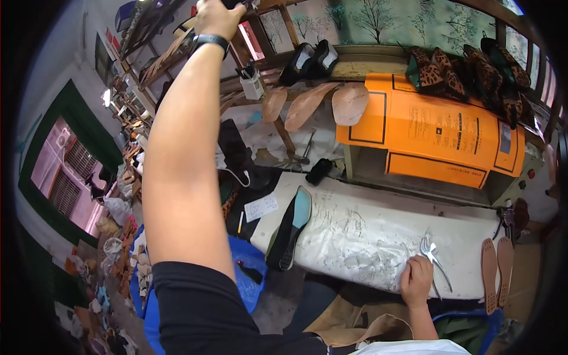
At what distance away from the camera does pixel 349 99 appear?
0.325m

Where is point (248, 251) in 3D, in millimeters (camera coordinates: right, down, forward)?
(-360, 648, 1370)

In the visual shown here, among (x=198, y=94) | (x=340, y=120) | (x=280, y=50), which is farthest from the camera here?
(x=280, y=50)

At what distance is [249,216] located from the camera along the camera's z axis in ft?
2.089

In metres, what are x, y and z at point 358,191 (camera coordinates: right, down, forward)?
(0.213, 0.060, 0.559)

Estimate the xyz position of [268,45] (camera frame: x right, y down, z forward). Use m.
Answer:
(-0.099, -0.532, 0.623)

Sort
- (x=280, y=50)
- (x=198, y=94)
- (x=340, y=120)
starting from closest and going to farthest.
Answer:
1. (x=198, y=94)
2. (x=340, y=120)
3. (x=280, y=50)

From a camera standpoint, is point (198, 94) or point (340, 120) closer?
point (198, 94)

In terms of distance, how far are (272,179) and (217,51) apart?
1.760ft

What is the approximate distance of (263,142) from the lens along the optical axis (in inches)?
32.72

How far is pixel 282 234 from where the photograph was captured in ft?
1.592

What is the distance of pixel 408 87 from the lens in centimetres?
32.1

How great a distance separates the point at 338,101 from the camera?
1.103 feet

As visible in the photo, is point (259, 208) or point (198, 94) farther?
point (259, 208)

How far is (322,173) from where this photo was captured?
61.4cm

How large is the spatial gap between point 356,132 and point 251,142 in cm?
58.9

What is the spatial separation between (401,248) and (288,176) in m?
0.466

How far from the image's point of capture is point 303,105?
0.382 metres

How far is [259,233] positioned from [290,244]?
0.141 m

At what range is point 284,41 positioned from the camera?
58.3cm

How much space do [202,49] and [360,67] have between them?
0.424 m

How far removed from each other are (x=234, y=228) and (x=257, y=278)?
0.777 metres

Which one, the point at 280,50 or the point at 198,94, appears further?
the point at 280,50
